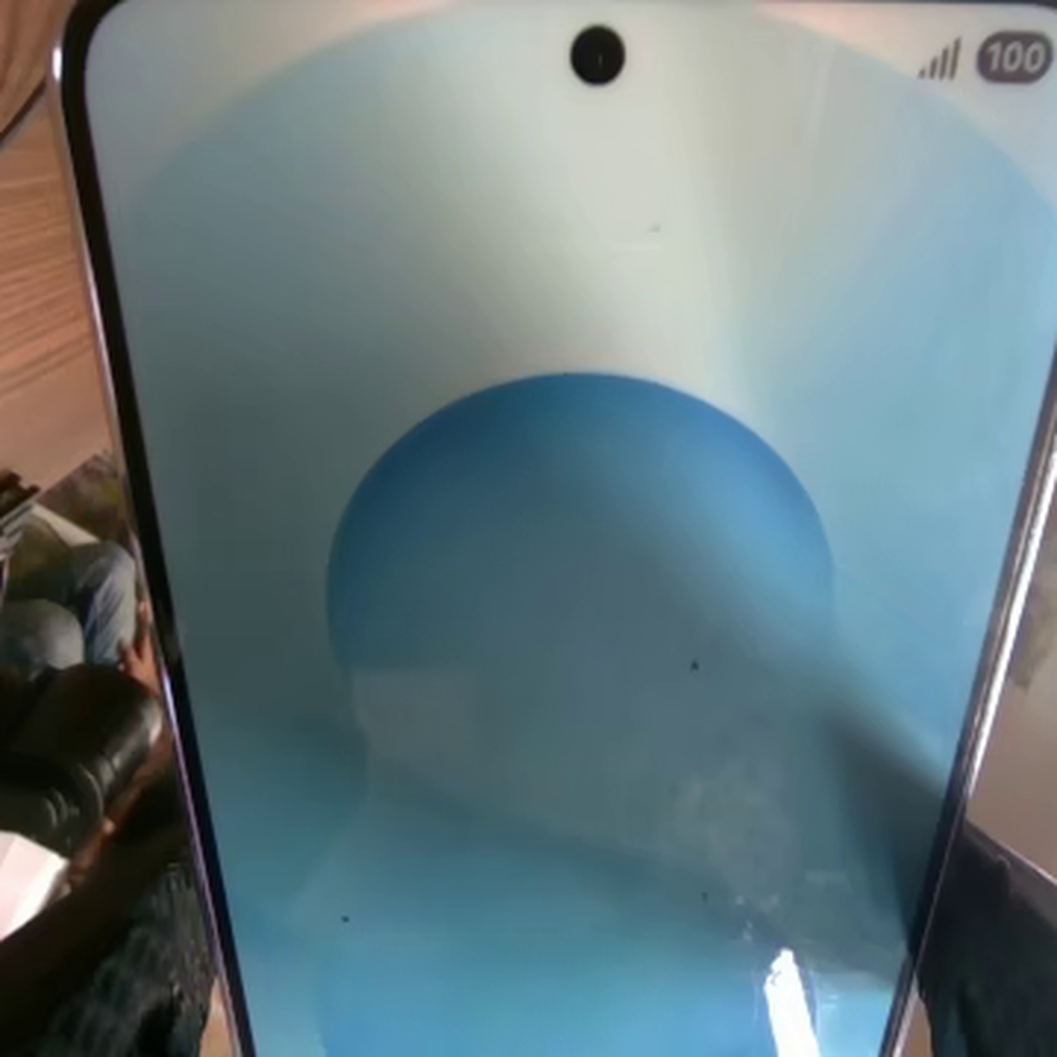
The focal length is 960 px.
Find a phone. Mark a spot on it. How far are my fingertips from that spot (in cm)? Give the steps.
Where the fingertips would meet: pixel (555, 868), depth: about 9.5 cm
Phone: pixel (600, 283), depth: about 6.4 cm
Forward = object depth - fingertip depth = 6.4 - 9.5 = -3.1 cm
Right of the fingertips: about 0.3 cm
Down from the fingertips: about -5.0 cm
Total distance = sqrt(forward^2 + right^2 + down^2) = sqrt((-3.1)^2 + 0.3^2 + (-5.0)^2) = 5.9 cm
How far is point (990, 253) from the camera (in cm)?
6.4
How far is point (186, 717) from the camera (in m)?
0.077
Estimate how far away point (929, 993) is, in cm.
8.7
